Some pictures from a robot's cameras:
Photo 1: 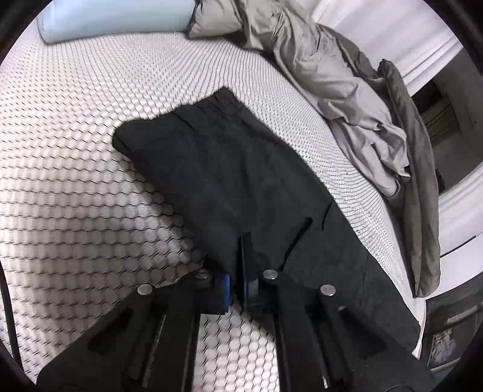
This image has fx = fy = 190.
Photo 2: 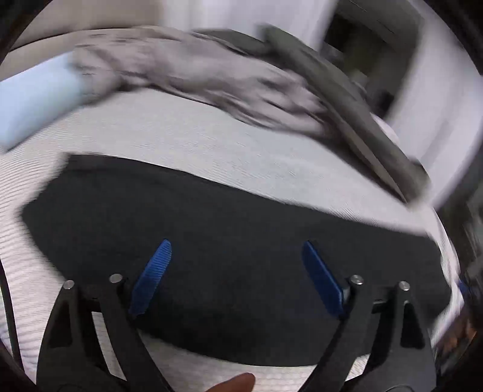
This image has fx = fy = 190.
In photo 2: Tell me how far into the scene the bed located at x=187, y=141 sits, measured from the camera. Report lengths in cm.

The bed located at x=187, y=141 sits about 43.4 cm away.

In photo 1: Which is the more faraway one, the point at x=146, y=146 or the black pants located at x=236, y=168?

The black pants located at x=236, y=168, it's more distant.

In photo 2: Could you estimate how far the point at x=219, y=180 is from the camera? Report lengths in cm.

The depth is 37.8 cm.

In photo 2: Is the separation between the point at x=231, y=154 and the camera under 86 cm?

yes

